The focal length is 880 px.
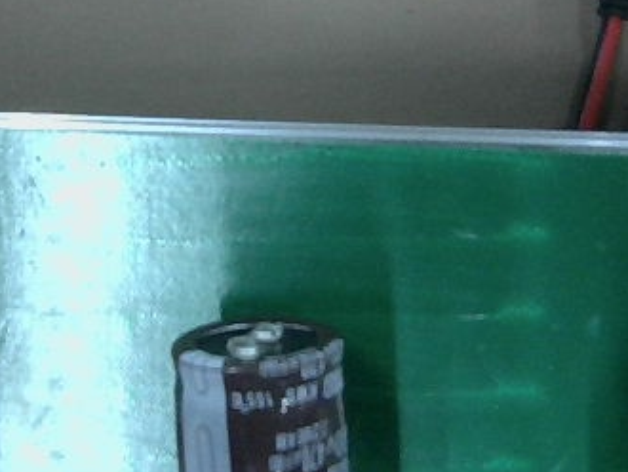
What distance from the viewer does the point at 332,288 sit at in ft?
0.548

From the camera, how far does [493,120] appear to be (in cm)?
22.5

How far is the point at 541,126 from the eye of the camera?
224 mm

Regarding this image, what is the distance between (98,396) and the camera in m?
0.176

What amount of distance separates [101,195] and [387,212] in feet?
0.181

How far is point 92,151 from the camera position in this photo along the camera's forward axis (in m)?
0.168

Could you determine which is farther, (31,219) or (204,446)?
(31,219)

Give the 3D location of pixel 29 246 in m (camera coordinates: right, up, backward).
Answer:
(-0.057, -0.002, -0.173)

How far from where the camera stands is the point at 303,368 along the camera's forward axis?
5.82 inches

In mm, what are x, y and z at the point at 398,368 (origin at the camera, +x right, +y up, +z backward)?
(16, -25, -168)

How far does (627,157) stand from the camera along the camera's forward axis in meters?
0.156

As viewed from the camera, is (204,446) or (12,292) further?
(12,292)

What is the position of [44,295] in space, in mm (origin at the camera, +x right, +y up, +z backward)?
(-54, -12, -174)

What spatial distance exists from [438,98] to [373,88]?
0.017 m

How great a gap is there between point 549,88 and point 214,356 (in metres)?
0.119

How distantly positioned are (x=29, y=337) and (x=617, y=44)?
15.1cm

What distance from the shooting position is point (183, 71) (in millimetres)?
232

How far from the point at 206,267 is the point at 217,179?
0.017 m

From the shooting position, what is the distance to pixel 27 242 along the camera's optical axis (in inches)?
6.79

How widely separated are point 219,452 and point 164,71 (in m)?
0.119
